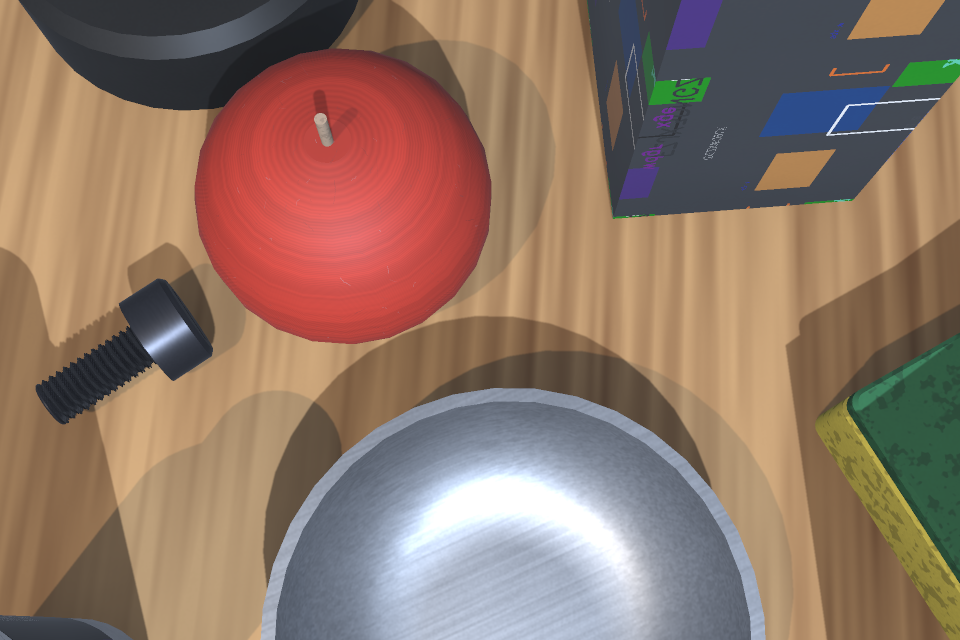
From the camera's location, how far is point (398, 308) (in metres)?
0.241

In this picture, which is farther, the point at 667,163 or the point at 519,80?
the point at 519,80

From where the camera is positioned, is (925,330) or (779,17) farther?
(925,330)

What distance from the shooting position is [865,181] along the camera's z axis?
10.94 inches

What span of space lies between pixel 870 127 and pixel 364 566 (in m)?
0.151

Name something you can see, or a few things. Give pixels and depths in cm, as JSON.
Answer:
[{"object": "bolt", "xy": [129, 353], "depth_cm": 26.5}]

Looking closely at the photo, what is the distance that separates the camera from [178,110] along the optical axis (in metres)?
0.299

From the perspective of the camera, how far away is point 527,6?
0.307 meters

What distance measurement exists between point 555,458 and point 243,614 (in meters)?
0.082

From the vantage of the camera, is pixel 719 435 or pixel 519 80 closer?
pixel 719 435

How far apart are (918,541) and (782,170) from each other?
9.0cm

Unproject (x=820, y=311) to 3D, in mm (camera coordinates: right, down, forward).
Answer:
(86, -2, 283)

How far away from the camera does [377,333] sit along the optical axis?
24.9 centimetres

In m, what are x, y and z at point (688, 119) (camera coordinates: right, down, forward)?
(0.044, -0.042, 0.235)

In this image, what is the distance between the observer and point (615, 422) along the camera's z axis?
0.245m

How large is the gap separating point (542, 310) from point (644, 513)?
0.190 ft

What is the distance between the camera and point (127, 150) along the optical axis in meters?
0.296

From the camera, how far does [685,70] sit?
0.701 ft
